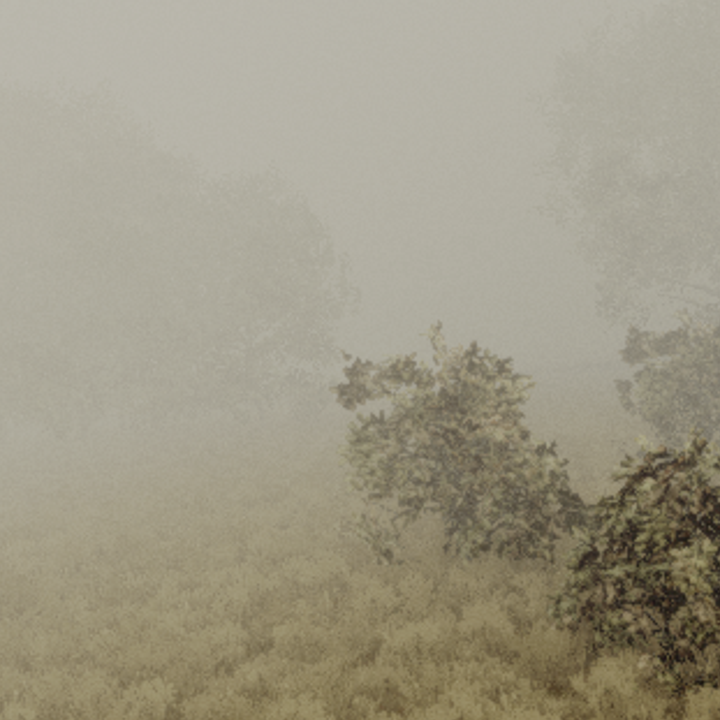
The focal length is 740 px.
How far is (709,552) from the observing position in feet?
23.1

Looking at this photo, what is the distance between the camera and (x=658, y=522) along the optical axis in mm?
7478

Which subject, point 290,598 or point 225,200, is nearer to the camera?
point 290,598

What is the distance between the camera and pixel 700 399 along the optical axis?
17987 millimetres

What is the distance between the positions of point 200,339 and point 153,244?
19.7ft

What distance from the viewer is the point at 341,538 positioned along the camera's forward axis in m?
15.2

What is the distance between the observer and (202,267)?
110 feet

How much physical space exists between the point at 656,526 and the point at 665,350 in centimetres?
1228

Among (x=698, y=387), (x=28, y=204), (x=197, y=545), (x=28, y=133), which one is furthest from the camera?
(x=28, y=204)

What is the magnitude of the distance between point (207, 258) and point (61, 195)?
713cm

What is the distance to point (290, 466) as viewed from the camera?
22815 millimetres

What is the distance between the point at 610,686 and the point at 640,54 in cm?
2988

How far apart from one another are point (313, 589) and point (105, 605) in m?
3.14

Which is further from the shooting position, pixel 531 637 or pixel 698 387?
pixel 698 387

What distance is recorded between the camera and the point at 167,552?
13422 millimetres

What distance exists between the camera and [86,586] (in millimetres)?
12273

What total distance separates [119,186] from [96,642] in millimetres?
26678

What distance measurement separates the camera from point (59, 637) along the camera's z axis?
9.33 metres

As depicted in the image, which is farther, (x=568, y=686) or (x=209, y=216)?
(x=209, y=216)

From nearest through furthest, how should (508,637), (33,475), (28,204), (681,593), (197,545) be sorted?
(681,593)
(508,637)
(197,545)
(33,475)
(28,204)

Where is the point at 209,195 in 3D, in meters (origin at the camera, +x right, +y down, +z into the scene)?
(-6.91, -7.50, 32.49)
